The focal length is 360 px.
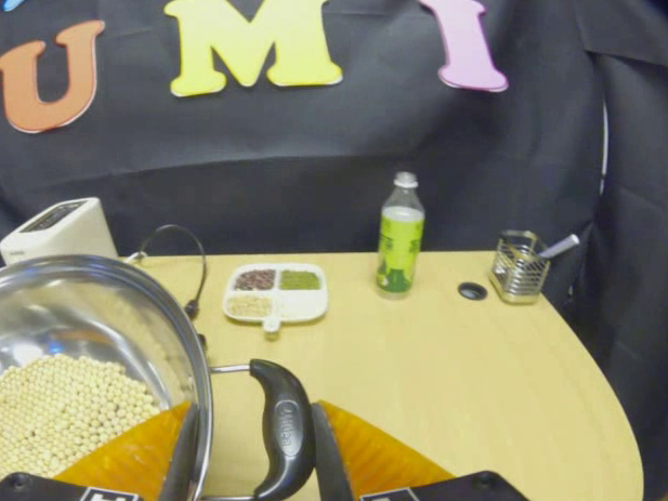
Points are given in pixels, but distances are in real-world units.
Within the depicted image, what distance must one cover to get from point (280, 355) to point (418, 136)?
59.5cm

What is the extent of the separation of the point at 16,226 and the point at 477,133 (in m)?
1.17

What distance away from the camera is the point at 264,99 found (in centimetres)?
67.7

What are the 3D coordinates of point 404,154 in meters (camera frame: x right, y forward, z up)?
(0.166, 0.750, 0.242)

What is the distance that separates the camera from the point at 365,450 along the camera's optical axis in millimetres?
100

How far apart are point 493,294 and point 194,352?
55.0 cm

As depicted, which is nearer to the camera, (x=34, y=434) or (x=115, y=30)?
(x=34, y=434)

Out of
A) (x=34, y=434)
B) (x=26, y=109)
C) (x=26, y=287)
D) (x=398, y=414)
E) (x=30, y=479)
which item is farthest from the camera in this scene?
(x=26, y=109)

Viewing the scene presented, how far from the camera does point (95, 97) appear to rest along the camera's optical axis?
0.57 metres

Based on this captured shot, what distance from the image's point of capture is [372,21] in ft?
2.00

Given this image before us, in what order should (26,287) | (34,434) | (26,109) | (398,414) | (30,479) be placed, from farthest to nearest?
(26,109) > (398,414) > (26,287) > (34,434) > (30,479)

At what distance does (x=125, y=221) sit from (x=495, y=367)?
0.81 metres

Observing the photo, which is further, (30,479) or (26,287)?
(26,287)

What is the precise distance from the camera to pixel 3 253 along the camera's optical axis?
0.35 m

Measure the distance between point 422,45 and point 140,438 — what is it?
2.798 ft

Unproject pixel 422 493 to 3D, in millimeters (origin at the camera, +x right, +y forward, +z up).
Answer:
(29, 68, -70)

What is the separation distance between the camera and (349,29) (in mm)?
621

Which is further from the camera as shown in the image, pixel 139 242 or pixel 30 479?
pixel 139 242

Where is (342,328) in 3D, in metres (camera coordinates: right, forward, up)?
(0.015, 0.496, -0.126)

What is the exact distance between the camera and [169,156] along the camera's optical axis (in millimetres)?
683

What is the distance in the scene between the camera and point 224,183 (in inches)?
28.77

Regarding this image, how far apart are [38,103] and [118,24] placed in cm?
27.8

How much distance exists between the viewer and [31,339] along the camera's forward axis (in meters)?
0.19
